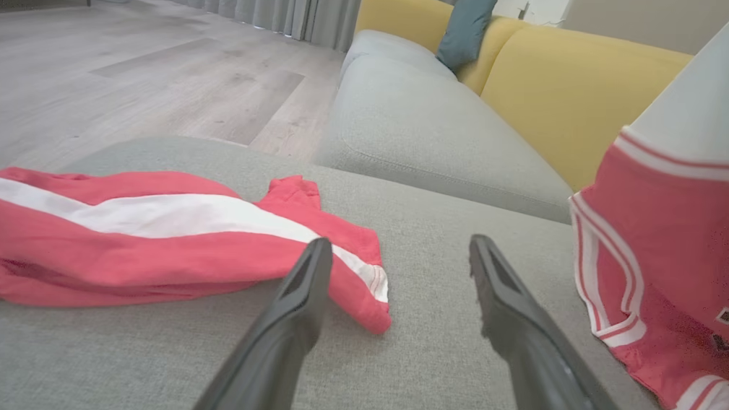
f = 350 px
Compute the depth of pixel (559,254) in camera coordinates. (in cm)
38.9 centimeters
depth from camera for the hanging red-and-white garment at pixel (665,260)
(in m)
0.234 meters
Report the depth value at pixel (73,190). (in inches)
10.2 inches
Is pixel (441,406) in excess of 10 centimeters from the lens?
yes
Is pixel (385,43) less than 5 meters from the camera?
yes
